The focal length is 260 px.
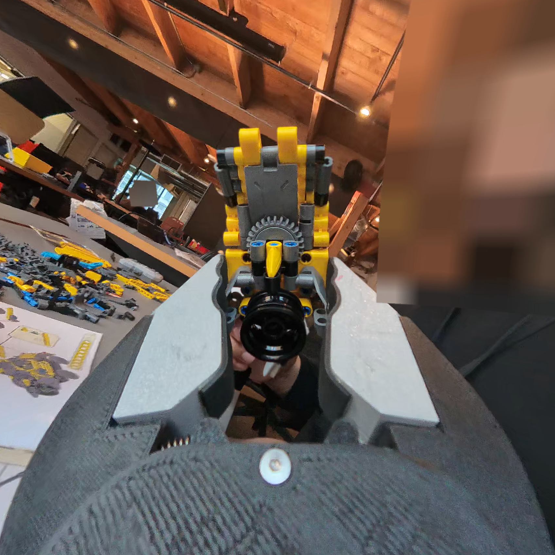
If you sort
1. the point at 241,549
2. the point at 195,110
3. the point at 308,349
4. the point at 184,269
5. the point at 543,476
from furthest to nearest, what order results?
the point at 195,110 > the point at 184,269 > the point at 308,349 > the point at 543,476 > the point at 241,549

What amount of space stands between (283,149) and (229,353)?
8.8cm

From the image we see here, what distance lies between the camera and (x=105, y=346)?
0.287 m

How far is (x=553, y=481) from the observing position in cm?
15.7

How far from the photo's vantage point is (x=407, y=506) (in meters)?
0.044

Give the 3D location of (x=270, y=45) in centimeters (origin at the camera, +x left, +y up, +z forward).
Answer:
(8.0, 245.3, 282.9)

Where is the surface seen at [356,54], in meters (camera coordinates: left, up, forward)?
(-0.847, 2.406, 2.890)

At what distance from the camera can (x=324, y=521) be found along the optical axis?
0.042 meters

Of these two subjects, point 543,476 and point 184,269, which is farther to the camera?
point 184,269

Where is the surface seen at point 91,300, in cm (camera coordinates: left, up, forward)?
(26.8, -3.3, 37.7)

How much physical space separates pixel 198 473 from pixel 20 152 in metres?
2.702

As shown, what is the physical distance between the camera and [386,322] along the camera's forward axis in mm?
88

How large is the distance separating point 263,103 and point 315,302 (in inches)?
202.61

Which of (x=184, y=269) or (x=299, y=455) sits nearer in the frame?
(x=299, y=455)

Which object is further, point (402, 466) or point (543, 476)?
point (543, 476)

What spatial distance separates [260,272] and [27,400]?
165 mm

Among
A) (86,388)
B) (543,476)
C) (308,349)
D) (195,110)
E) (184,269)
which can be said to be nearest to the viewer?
(86,388)

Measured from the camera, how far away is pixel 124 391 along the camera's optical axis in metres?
0.067

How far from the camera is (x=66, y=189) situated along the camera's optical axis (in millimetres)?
1992

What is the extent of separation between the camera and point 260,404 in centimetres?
116.2

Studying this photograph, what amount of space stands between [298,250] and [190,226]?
143.6cm

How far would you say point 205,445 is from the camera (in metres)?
0.052

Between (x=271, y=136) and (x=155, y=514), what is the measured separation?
15.929 ft
